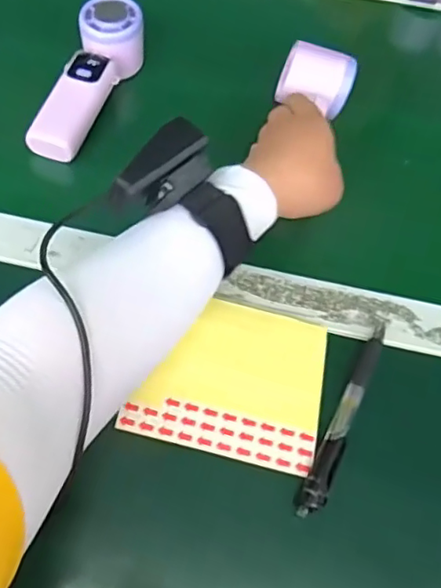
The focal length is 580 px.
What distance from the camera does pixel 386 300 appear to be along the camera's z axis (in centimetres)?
43.3

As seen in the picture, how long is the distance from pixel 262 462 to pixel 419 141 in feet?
2.082

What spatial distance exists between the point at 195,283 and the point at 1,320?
0.358ft

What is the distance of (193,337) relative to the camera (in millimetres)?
399

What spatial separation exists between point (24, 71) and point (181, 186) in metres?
0.448

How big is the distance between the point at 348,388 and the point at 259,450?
0.233ft

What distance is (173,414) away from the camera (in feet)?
1.198

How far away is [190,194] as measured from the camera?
336 mm

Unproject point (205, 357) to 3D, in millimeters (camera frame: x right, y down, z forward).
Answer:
(-10, 42, 395)

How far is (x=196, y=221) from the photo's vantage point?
1.080ft

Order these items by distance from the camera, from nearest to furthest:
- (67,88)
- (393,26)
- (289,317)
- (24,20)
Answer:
1. (289,317)
2. (67,88)
3. (24,20)
4. (393,26)

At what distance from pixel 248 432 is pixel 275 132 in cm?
21.6

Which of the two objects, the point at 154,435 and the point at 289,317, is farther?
the point at 289,317

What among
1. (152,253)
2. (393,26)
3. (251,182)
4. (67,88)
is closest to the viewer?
(152,253)

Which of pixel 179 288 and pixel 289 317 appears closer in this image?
pixel 179 288

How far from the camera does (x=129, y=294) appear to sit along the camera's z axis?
0.302m

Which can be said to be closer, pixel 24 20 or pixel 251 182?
pixel 251 182

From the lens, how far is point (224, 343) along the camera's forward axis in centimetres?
40.1

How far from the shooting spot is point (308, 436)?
37.0 centimetres

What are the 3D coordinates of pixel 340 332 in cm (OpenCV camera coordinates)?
(8.2, 2.6, 40.7)

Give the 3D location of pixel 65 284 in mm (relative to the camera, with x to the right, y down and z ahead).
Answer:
(-78, -5, 288)

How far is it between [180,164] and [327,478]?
202 mm

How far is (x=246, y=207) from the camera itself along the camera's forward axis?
0.351m
